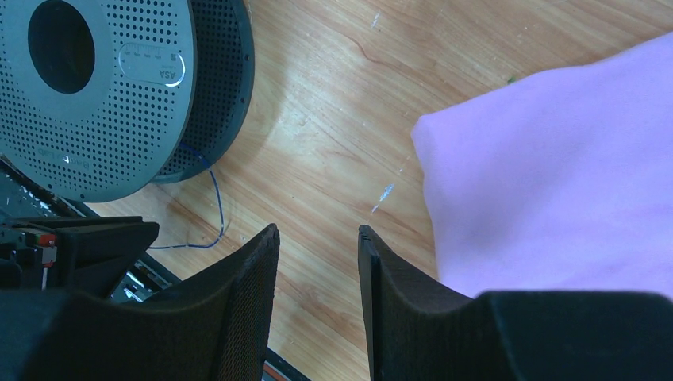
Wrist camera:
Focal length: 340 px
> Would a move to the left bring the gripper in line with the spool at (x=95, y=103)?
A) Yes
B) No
A
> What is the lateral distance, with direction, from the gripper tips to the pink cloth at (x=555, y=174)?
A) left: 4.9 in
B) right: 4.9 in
B
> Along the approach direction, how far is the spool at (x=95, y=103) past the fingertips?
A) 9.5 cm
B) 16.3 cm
A
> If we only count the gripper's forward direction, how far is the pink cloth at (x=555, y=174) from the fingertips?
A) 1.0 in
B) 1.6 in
B
